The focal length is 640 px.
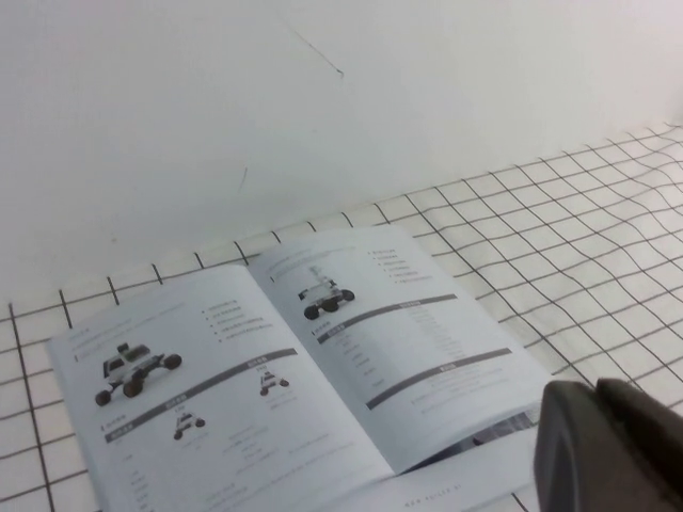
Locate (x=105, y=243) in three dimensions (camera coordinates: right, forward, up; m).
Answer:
(-0.242, 0.675, 0.022)

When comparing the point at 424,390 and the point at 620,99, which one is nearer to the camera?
the point at 424,390

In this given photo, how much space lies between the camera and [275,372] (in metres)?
0.585

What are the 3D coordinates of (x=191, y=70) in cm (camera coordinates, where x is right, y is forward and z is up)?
(-13.5, 60.3, 18.0)

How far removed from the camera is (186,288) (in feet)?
2.166

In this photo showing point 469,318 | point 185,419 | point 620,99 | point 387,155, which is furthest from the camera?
point 620,99

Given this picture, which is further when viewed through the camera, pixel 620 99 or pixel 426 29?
pixel 620 99

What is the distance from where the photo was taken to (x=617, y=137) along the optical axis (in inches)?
41.04

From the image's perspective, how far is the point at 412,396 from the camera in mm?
572

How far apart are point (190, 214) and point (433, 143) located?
1.084 ft

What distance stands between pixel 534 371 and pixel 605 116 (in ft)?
1.742

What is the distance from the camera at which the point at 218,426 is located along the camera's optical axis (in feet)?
1.774

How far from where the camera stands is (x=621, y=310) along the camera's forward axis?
730 millimetres

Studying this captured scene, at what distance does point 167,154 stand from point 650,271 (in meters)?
0.580

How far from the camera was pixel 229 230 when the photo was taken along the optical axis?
75.4 cm

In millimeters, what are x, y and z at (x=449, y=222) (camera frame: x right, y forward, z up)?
(146, 836, 55)

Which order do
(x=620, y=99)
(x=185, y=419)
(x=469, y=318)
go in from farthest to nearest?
1. (x=620, y=99)
2. (x=469, y=318)
3. (x=185, y=419)

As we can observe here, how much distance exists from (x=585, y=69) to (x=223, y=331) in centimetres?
62.8

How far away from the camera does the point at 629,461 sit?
8.3cm

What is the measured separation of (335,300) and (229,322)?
11.0cm

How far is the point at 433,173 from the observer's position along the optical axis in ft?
2.877

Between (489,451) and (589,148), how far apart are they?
622mm
